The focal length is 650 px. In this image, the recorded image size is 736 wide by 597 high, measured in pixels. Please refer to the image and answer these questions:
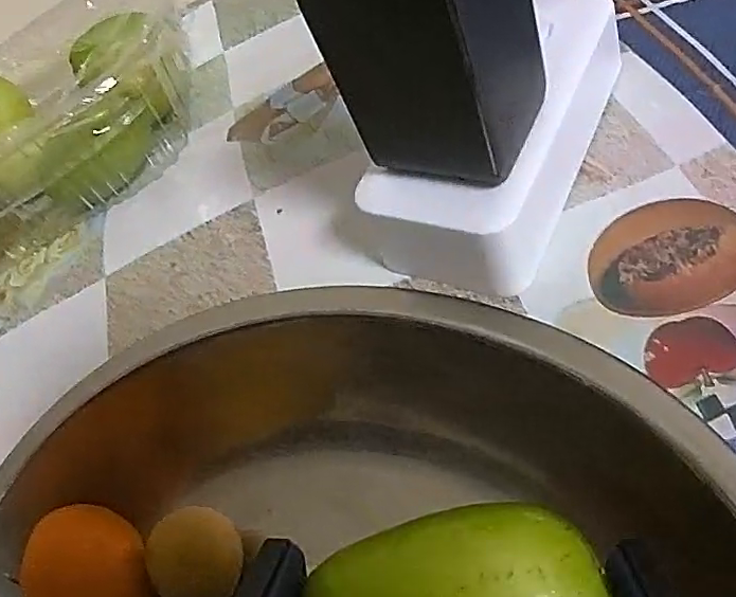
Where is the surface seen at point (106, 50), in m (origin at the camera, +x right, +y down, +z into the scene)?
(-0.132, -0.126, 0.290)

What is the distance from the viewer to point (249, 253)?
220 mm

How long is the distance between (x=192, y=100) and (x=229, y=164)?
6.2 cm

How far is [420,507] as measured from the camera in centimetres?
14.9

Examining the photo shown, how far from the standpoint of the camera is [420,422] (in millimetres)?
152

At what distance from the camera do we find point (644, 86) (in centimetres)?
20.8

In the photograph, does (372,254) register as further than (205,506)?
Yes

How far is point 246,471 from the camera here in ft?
0.550

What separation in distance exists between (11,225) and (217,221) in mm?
104

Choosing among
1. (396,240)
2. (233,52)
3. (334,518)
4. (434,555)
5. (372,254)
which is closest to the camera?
(434,555)

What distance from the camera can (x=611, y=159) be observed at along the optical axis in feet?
0.639

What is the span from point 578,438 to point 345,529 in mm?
63

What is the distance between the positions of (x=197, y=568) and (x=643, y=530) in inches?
4.03

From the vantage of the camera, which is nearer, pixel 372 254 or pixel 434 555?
pixel 434 555

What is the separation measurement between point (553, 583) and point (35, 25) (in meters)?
0.358

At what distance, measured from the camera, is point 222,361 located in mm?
161

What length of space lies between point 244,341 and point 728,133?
0.539ft

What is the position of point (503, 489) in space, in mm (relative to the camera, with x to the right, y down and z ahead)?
(31, 44, 142)

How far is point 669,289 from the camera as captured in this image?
0.163m

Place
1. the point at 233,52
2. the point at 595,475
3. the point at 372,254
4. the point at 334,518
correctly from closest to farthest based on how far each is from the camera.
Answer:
the point at 595,475 < the point at 334,518 < the point at 372,254 < the point at 233,52

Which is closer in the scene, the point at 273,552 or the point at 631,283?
the point at 273,552

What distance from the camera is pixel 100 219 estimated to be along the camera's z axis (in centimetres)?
25.9

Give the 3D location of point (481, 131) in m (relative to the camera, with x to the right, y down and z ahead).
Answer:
(0.025, -0.039, 0.145)
